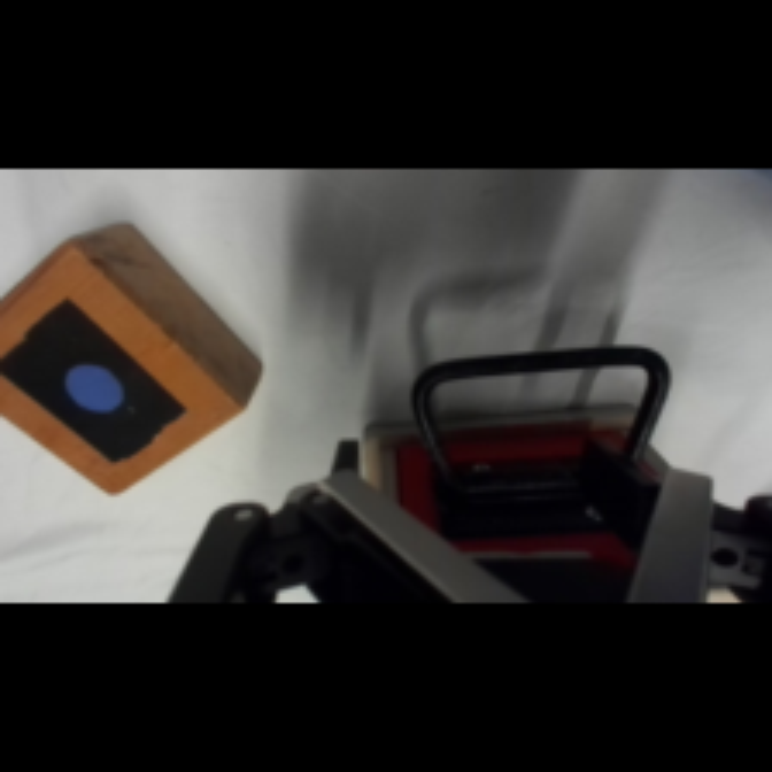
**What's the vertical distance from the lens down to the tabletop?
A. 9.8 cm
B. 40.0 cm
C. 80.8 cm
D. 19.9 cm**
D.

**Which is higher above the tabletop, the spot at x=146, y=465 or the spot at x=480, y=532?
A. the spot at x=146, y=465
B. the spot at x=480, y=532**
B.

